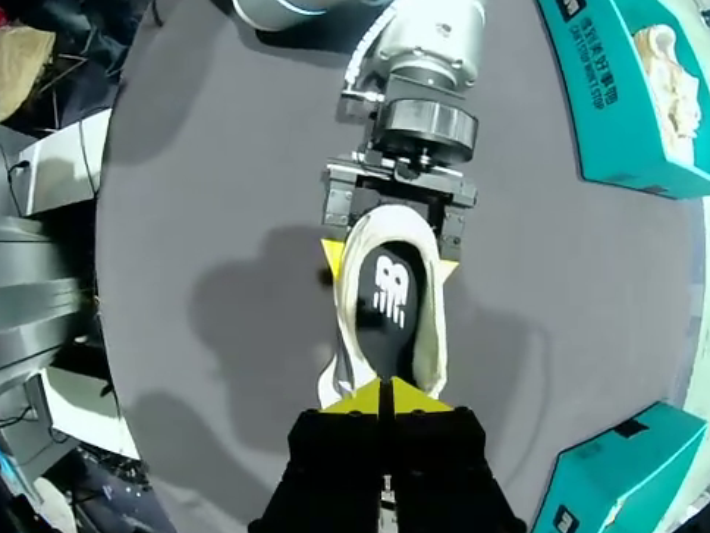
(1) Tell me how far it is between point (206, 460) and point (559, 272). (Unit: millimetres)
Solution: As the crow flies, point (206, 460) to point (559, 272) is 501mm.
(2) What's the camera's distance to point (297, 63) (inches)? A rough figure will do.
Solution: The distance from the camera to point (297, 63) is 12in.
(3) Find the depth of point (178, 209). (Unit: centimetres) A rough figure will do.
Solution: Point (178, 209) appears at a camera distance of 29cm.
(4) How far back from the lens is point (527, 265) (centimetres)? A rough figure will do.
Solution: Seen from the camera, point (527, 265) lies at a depth of 31cm.
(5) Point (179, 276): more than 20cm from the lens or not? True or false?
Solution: true
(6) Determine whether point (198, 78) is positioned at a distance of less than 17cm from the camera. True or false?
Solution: false
